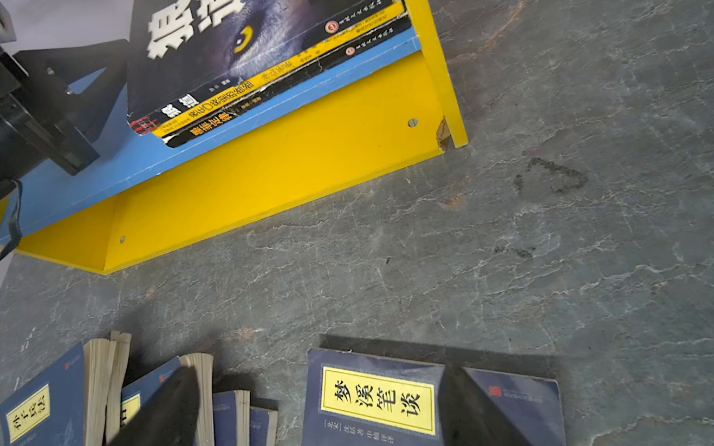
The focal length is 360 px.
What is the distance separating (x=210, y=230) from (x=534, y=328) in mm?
340

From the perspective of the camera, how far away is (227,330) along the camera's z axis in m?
0.389

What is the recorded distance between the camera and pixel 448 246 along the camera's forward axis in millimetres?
328

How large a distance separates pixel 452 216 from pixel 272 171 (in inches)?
8.16

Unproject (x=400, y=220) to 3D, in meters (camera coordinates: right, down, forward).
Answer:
(0.038, -0.004, 0.352)

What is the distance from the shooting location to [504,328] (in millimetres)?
296

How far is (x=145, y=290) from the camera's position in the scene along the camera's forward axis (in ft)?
1.501

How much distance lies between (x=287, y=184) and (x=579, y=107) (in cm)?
28.1

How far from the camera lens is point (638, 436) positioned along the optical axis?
0.254 metres

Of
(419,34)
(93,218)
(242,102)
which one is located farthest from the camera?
(93,218)

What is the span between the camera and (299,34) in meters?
0.214

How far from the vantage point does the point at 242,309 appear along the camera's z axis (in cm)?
38.9

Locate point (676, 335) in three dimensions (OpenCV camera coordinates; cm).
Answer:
(19.6, 6.3, 26.0)

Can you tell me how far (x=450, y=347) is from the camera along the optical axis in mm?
305

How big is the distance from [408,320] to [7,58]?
1.137 ft

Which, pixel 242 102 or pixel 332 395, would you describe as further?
pixel 332 395

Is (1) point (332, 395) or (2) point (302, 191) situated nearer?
(1) point (332, 395)

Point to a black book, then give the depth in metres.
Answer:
(259, 7), 0.232 metres
